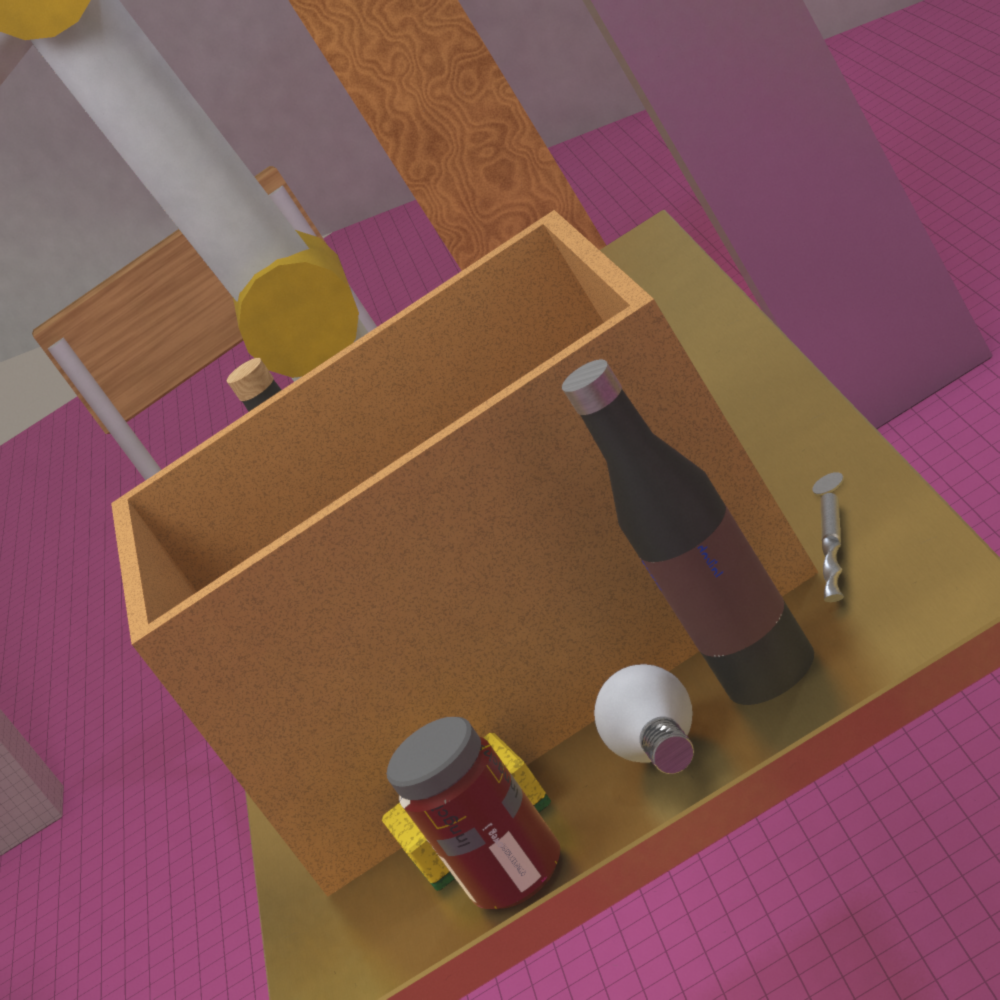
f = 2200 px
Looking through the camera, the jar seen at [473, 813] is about 1.27 m away.
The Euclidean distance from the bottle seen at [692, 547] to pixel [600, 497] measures 0.10 m.
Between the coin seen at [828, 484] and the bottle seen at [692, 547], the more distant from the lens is the coin.
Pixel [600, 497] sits 1.37 m from the camera.
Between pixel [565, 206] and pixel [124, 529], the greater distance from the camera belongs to pixel [565, 206].
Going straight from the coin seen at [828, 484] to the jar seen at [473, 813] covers 0.39 m.
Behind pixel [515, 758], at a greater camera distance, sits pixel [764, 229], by 1.90 m.
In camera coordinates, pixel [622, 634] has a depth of 1.41 m.
